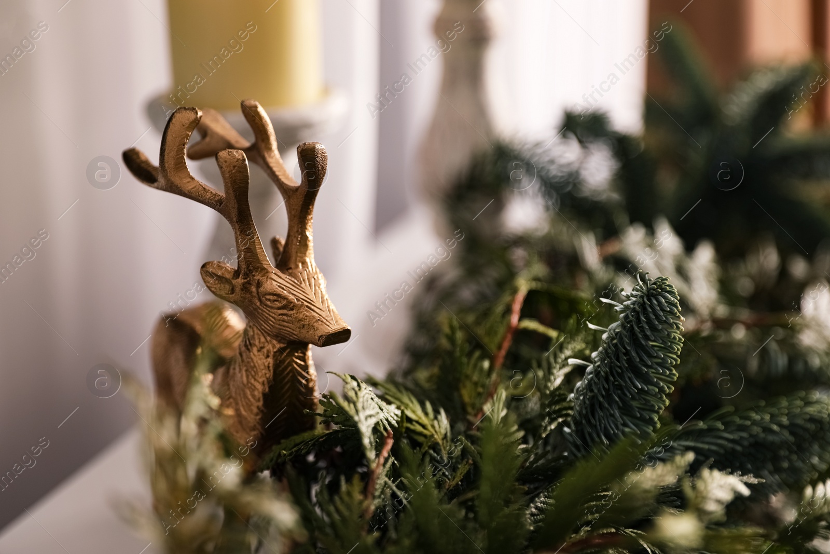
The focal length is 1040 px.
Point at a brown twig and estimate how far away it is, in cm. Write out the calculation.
Location: (506, 345)
Opposite edges: (479, 419), (524, 286)
Apparent size = √((524 − 479)² + (419 − 286)²) = 140 px
True size ≈ 6.1 cm
Depth = focal length × true size ÷ apparent size = 1040 × 6.1 ÷ 140 = 45.3 cm
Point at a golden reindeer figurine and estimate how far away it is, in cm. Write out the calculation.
Location: (253, 285)
Opposite edges: (213, 110), (271, 444)
Apparent size = √((271 − 213)² + (444 − 110)²) = 339 px
True size ≈ 13.7 cm
Depth = focal length × true size ÷ apparent size = 1040 × 13.7 ÷ 339 = 42.0 cm
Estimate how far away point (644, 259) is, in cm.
54.1
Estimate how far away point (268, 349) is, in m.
0.420
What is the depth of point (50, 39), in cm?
54.5
